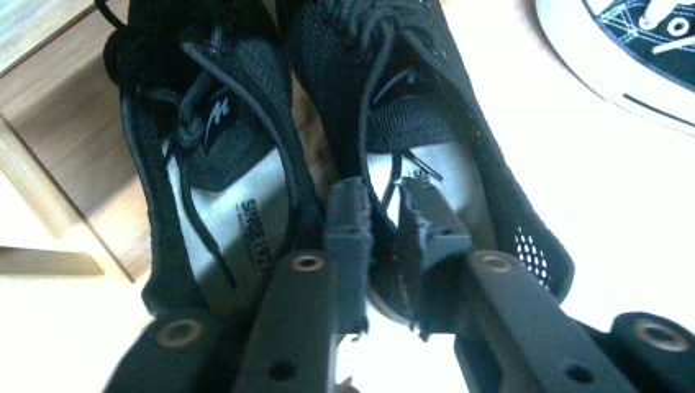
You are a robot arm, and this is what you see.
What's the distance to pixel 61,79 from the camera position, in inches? Approximately 10.1 inches.
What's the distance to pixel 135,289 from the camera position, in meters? Approximately 0.216 meters.
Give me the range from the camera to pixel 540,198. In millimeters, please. Approximately 232 millimeters.
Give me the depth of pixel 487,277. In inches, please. Approximately 2.7 inches.
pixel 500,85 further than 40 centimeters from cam No.
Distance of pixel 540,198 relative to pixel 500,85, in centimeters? Approximately 8.4 centimeters.
